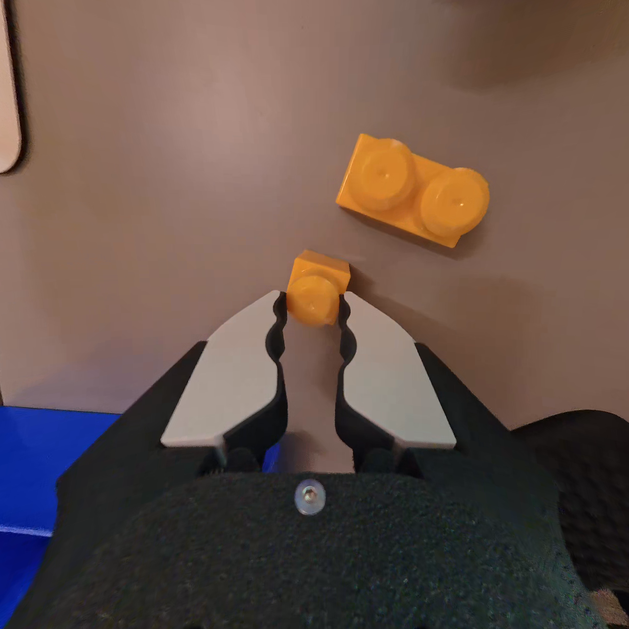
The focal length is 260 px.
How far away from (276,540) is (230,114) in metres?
0.195

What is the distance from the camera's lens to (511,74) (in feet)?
0.445

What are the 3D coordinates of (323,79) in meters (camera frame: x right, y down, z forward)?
(0.005, -0.129, 0.145)

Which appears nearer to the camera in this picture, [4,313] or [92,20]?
[92,20]

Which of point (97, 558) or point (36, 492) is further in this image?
point (36, 492)

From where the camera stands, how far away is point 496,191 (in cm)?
15.4

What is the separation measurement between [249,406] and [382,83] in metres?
0.174

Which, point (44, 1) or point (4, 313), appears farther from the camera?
point (4, 313)

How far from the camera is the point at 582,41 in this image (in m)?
0.129

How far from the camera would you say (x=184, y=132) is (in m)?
0.160

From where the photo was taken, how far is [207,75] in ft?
0.489

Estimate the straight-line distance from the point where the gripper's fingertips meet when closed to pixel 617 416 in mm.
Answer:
235

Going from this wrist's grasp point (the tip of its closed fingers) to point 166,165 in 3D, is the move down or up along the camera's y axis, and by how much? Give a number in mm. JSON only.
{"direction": "up", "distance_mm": 85}

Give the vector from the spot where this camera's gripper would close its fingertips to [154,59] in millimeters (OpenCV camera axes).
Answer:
(-89, -135, 5)

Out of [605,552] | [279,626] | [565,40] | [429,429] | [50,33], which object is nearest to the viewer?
[279,626]

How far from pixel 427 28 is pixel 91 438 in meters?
0.346

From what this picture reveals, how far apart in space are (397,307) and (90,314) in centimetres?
23.9

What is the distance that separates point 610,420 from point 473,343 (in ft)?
0.358

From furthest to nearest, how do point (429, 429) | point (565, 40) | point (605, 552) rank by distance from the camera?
point (605, 552)
point (565, 40)
point (429, 429)

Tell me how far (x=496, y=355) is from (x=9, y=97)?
13.85 inches

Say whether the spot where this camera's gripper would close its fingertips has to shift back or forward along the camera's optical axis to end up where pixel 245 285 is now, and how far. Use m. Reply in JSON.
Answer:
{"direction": "forward", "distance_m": 0.046}

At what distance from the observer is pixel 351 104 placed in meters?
0.147

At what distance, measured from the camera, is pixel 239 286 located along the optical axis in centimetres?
19.1

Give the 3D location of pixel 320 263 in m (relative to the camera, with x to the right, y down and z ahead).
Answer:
(0.004, -0.028, 0.147)

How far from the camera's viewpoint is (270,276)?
186 millimetres

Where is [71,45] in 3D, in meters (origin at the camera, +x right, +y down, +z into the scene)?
(-0.139, -0.154, 0.150)

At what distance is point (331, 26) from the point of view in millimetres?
137
